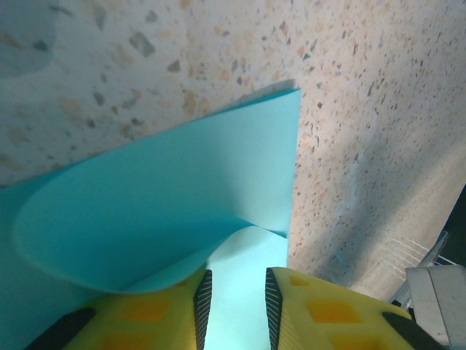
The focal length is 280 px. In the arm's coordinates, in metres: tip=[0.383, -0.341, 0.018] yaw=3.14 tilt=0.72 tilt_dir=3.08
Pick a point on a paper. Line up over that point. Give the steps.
Paper: at (129, 219)
Spot straight below the gripper: (224, 267)
Gap right in the picture: about -0.027 m
Gap up in the picture: about 0.034 m
Picture right, in the arm's axes = (cos(yaw), sin(yaw)) = (cos(3.14), sin(3.14)) = (-1.000, 0.002)
Picture up, in the arm's axes = (-sin(yaw), cos(yaw)) = (-0.002, -1.000)
Move = gap right * picture right + gap up * picture up = -0.027 * (-1.000, 0.002) + 0.034 * (-0.002, -1.000) = (0.027, -0.034) m
New position = tip + move = (0.383, -0.341) + (0.027, -0.034) = (0.410, -0.375) m
Distance to move = sqrt(0.027^2 + (-0.034)^2) = 0.043 m
Already lined up (within 0.02 m)? 0.043 >= 0.02, so no
